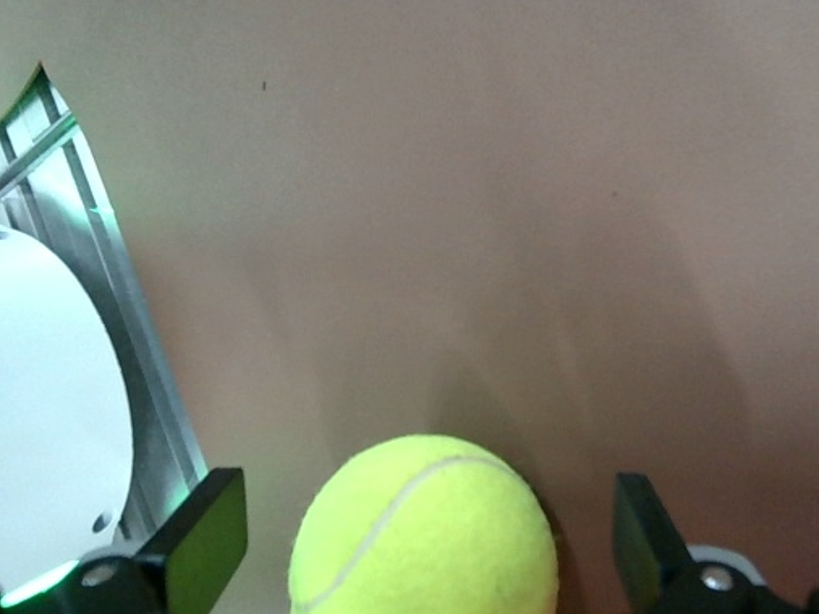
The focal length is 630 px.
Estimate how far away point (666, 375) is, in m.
0.155
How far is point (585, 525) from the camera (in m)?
0.171
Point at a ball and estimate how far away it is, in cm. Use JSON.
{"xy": [424, 546], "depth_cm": 13.1}
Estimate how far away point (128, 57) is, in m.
0.226
